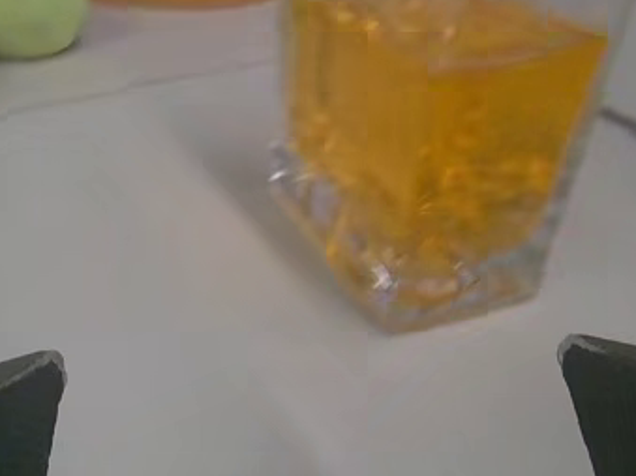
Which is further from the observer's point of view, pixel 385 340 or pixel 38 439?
pixel 385 340

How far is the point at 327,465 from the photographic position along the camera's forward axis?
0.544ft

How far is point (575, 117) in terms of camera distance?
0.18 meters

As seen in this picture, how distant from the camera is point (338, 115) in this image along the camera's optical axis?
8.16 inches

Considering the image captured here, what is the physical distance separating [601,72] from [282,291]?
0.328ft

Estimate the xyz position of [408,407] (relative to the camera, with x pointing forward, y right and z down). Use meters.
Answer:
(0.184, 0.022, 0.042)

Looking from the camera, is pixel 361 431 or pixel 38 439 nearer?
pixel 38 439

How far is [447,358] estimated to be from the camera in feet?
0.66

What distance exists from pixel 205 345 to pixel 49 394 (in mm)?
104

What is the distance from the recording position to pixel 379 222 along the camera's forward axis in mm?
200

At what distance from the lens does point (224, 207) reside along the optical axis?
0.827ft

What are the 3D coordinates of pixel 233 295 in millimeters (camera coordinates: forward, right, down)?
(214, -25, 17)

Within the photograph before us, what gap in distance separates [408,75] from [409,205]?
1.22 inches

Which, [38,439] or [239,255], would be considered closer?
[38,439]

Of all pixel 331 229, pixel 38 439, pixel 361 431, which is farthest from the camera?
pixel 331 229

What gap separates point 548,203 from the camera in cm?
19.9

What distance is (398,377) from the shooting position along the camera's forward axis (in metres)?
0.19

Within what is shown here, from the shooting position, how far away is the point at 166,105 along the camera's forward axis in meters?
0.32

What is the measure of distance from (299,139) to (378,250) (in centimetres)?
4.9

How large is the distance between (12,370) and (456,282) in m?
0.14

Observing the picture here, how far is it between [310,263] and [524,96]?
83mm

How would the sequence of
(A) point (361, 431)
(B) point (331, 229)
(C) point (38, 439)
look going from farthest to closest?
1. (B) point (331, 229)
2. (A) point (361, 431)
3. (C) point (38, 439)

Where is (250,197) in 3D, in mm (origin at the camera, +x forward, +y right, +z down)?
(257, -24, -14)
